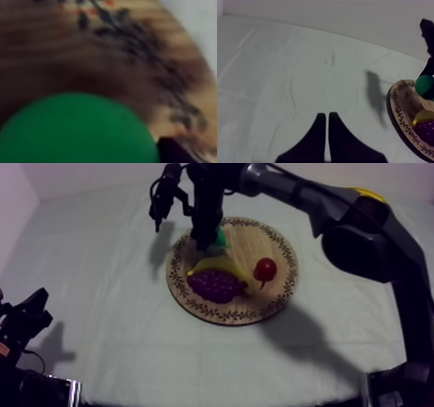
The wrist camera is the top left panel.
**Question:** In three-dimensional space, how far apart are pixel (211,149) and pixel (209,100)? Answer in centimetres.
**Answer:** 3.1 centimetres.

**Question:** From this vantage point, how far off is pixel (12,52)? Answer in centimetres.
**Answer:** 15.7 centimetres.

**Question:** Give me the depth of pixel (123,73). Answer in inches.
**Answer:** 6.9 inches.

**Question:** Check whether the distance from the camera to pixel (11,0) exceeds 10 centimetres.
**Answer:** Yes.

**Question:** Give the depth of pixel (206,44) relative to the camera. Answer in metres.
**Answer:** 0.193 metres.

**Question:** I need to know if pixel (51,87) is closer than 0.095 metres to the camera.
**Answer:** No.

